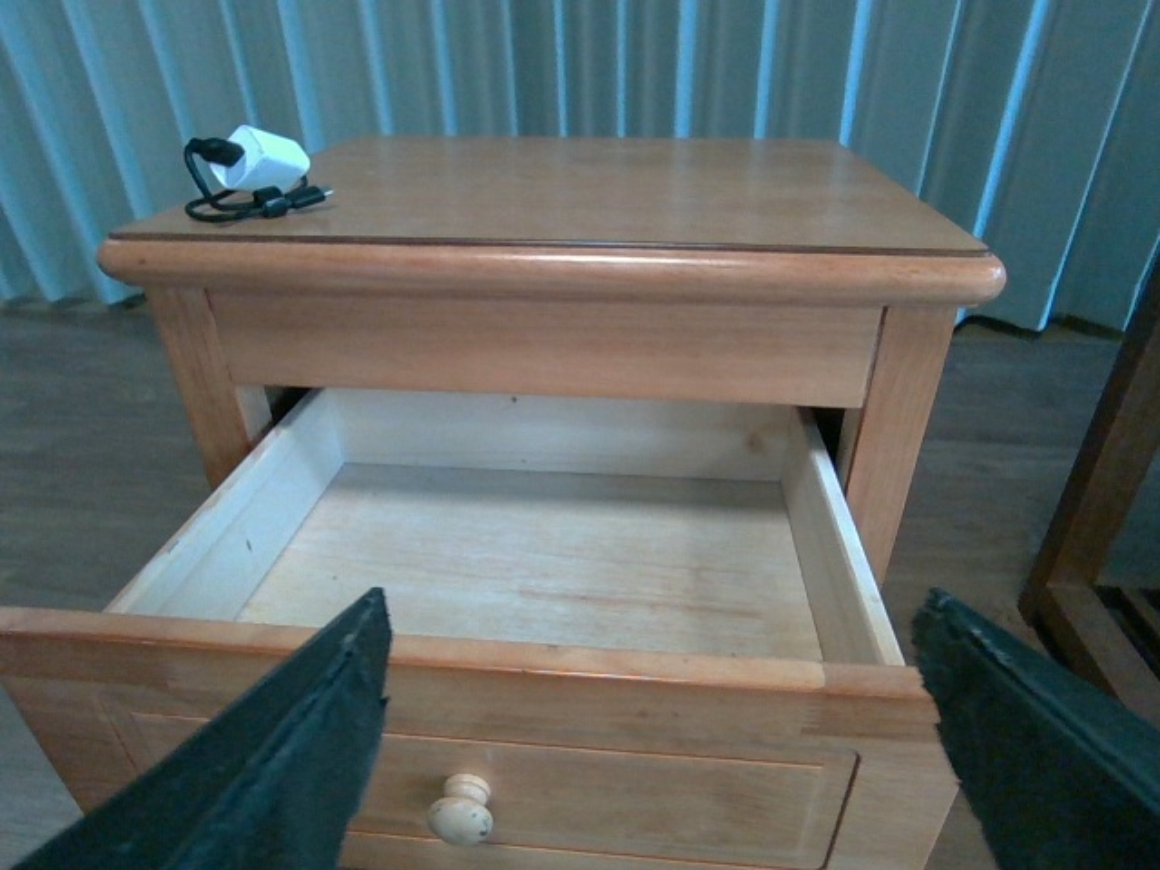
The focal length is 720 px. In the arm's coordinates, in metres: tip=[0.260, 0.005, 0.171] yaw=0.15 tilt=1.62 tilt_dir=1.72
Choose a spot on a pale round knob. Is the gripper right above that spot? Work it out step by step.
Pale round knob: pixel (459, 811)
Spot straight below the gripper: below the image
Error right in the image ≈ -0.059 m
Error up in the image ≈ 0.100 m
Image right, in the arm's axes = (cos(yaw), sin(yaw)) = (cos(0.15), sin(0.15)) = (0.989, 0.149)
Image up, in the arm's axes = (-sin(yaw), cos(yaw)) = (-0.149, 0.989)
Move = error right * image right + error up * image up = -0.059 * (0.989, 0.149) + 0.100 * (-0.149, 0.989) = (-0.073, 0.090) m
New position = tip + move = (0.260, 0.005) + (-0.073, 0.090) = (0.187, 0.095) m
Length of the move = sqrt((-0.073)^2 + 0.090^2) = 0.116 m
Lined up (within 0.02 m)? 0.116 >= 0.02, so no
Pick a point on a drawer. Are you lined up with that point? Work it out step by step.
Drawer: pixel (544, 669)
Spot straight below the gripper: below the image
Error right in the image ≈ -0.024 m
Error up in the image ≈ 0.110 m
Image right, in the arm's axes = (cos(yaw), sin(yaw)) = (cos(0.15), sin(0.15)) = (0.989, 0.149)
Image up, in the arm's axes = (-sin(yaw), cos(yaw)) = (-0.149, 0.989)
Move = error right * image right + error up * image up = -0.024 * (0.989, 0.149) + 0.110 * (-0.149, 0.989) = (-0.040, 0.105) m
New position = tip + move = (0.260, 0.005) + (-0.040, 0.105) = (0.220, 0.110) m
Length of the move = sqrt((-0.040)^2 + 0.105^2) = 0.112 m
Lined up (within 0.02 m)? 0.112 >= 0.02, so no
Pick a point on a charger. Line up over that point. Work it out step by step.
Charger: pixel (249, 165)
Spot straight below the gripper: below the image
Error right in the image ≈ -0.198 m
Error up in the image ≈ 0.360 m
Image right, in the arm's axes = (cos(yaw), sin(yaw)) = (cos(0.15), sin(0.15)) = (0.989, 0.149)
Image up, in the arm's axes = (-sin(yaw), cos(yaw)) = (-0.149, 0.989)
Move = error right * image right + error up * image up = -0.198 * (0.989, 0.149) + 0.360 * (-0.149, 0.989) = (-0.249, 0.327) m
New position = tip + move = (0.260, 0.005) + (-0.249, 0.327) = (0.011, 0.332) m
Length of the move = sqrt((-0.249)^2 + 0.327^2) = 0.411 m
Lined up before the move (within 0.02 m)? 0.411 >= 0.02, so no
